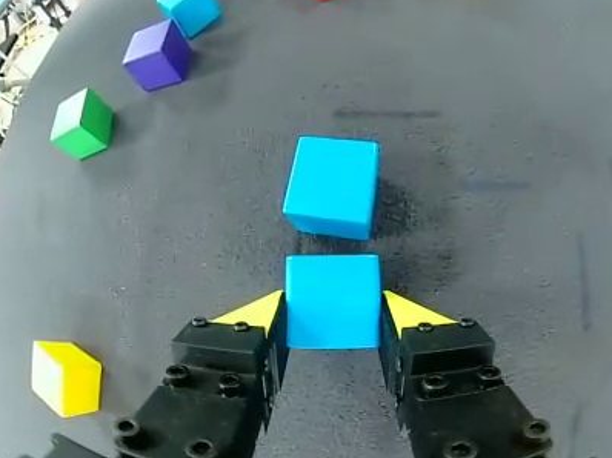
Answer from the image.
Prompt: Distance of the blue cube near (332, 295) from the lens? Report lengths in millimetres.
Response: Somewhere near 100 mm.

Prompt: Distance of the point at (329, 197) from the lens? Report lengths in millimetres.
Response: Somewhere near 108 mm.

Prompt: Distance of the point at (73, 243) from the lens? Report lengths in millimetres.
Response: Somewhere near 162 mm.

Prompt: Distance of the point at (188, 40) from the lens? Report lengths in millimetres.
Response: Somewhere near 186 mm.

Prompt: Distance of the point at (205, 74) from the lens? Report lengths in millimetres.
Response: Somewhere near 173 mm.

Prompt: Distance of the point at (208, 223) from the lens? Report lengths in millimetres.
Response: Somewhere near 147 mm.

